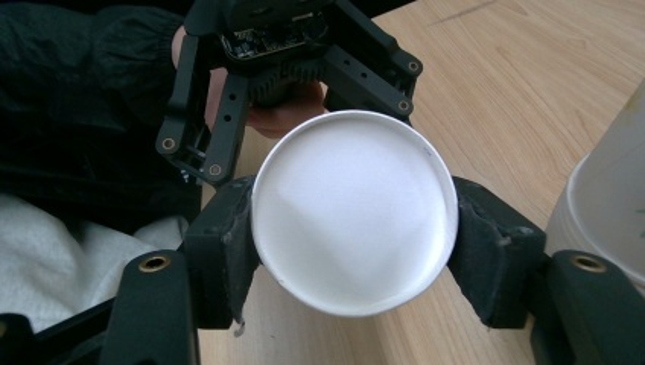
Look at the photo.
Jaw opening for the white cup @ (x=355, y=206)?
5.1cm
